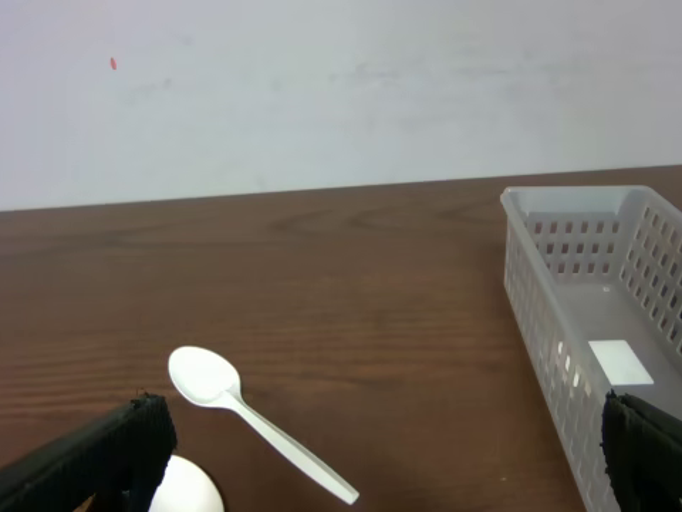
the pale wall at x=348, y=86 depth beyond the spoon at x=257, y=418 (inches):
9.7
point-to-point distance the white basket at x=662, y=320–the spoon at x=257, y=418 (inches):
11.9
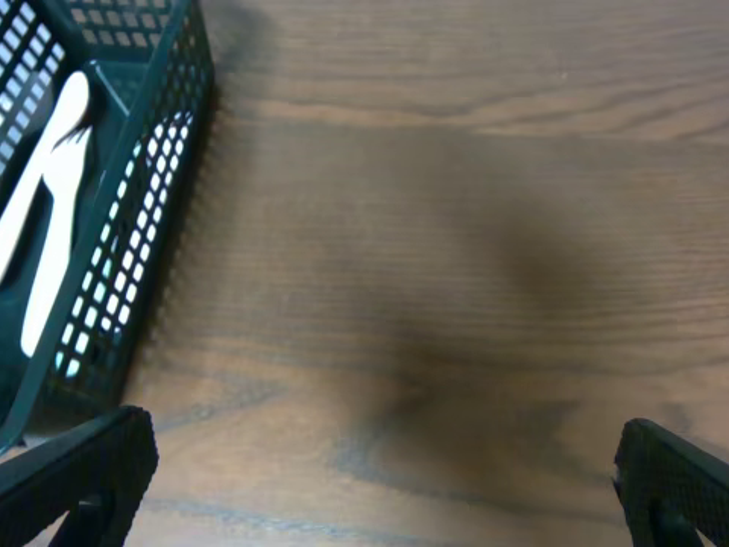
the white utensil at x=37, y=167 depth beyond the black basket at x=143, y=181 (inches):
2.3
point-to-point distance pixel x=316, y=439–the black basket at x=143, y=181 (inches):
6.4
